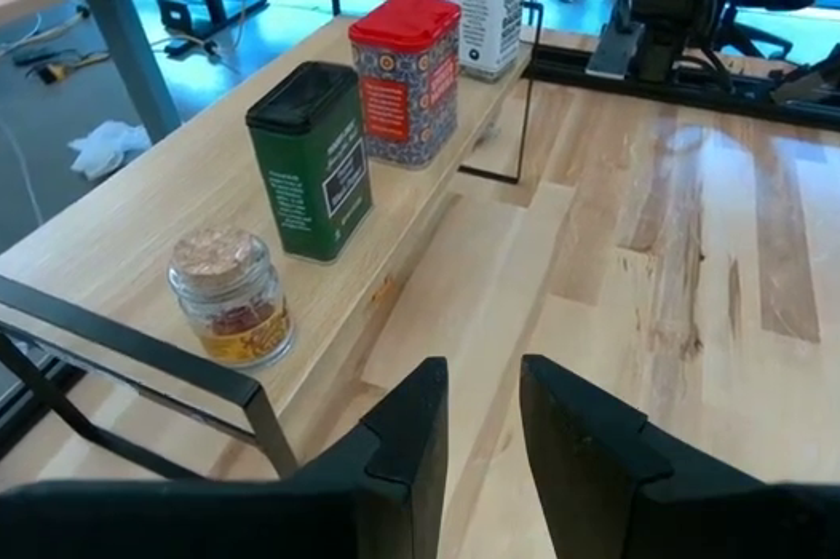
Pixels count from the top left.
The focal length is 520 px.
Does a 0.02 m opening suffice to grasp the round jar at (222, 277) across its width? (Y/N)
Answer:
N
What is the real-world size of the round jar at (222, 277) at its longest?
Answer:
0.061 m
